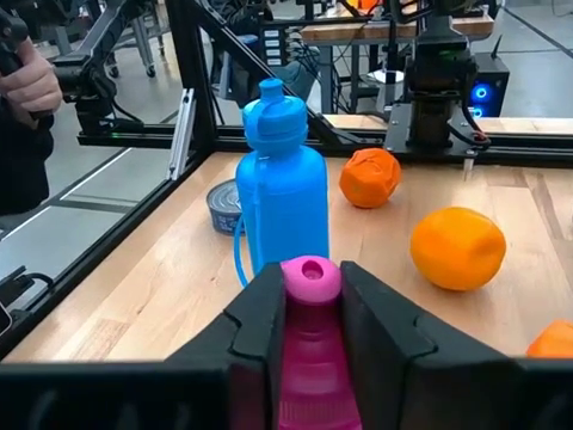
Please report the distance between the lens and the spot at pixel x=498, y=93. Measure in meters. about 2.15 meters
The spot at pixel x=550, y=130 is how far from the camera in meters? about 0.61 meters
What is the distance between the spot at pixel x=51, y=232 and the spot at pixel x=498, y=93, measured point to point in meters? about 2.53 meters
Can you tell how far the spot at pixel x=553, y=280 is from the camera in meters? about 0.36 meters
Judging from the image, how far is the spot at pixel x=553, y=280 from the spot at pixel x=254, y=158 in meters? about 0.29 meters
